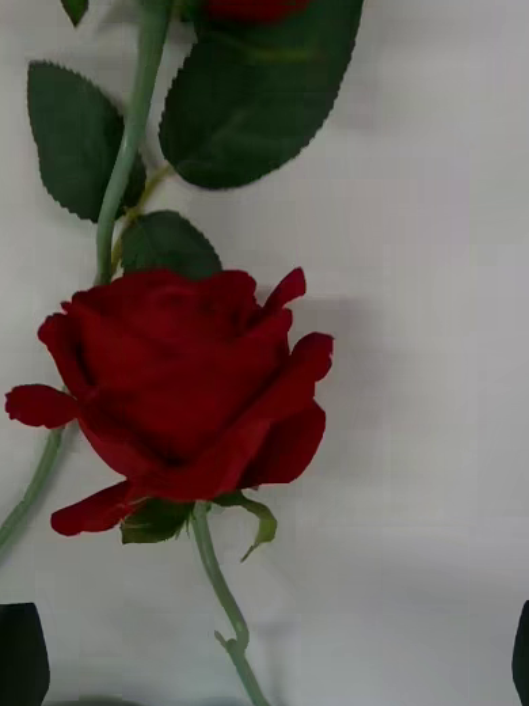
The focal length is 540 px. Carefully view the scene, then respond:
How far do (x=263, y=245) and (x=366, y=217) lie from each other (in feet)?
0.11

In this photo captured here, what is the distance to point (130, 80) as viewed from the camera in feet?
0.56

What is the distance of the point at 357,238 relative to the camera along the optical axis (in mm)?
171

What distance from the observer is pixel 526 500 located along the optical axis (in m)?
0.18

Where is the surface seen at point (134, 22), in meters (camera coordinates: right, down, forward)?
(-0.041, -0.104, 0.167)

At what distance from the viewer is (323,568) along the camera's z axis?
20.6cm

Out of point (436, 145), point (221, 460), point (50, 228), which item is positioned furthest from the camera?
point (50, 228)

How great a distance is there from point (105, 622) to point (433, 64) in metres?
0.25

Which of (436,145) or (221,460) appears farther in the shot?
(436,145)

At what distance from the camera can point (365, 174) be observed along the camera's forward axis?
6.53 inches

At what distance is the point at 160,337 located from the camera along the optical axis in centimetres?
12.6

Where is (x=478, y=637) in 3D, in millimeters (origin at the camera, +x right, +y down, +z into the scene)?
(82, 109, 201)

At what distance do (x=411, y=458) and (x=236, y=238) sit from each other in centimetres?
9.7

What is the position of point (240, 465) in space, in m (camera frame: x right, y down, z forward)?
(-0.006, 0.026, 0.125)

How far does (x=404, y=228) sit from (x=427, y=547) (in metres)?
0.12

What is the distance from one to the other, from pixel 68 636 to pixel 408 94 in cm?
25.8

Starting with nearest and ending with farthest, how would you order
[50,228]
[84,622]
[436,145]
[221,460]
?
[221,460] < [436,145] < [50,228] < [84,622]

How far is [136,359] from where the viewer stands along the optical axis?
0.417 ft

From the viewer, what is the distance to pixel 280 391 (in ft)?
0.41

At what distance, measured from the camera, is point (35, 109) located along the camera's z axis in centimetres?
16.9

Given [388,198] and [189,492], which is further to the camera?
[388,198]

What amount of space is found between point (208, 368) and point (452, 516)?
0.12 meters

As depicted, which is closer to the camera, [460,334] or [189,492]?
[189,492]
